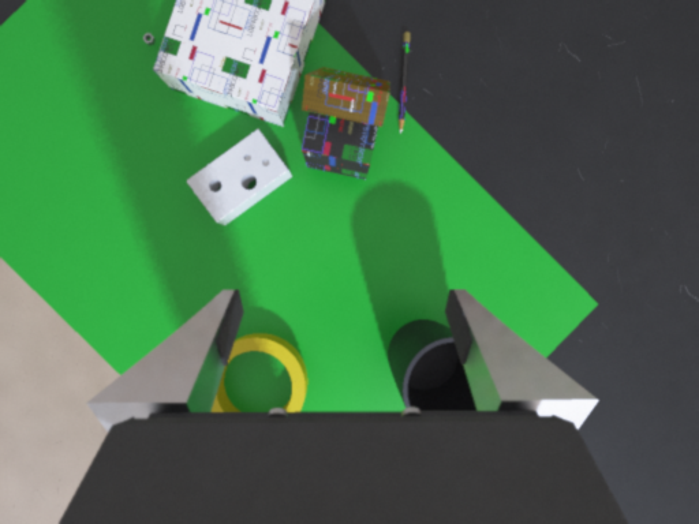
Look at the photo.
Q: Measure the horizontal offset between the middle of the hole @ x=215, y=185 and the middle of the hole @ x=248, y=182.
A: around 0.034 metres
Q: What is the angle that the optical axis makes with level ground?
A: around 89°
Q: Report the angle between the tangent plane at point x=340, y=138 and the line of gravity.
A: around 90°
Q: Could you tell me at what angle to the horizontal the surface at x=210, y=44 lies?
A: around 0°
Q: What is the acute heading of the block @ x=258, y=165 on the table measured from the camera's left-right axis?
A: around 36°
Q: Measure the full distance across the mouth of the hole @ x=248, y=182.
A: around 0.016 metres
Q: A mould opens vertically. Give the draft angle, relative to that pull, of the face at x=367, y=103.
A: around 57°
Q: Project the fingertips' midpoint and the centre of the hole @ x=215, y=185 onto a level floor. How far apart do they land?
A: around 0.158 metres
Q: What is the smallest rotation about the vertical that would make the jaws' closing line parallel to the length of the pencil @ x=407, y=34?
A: around 86°
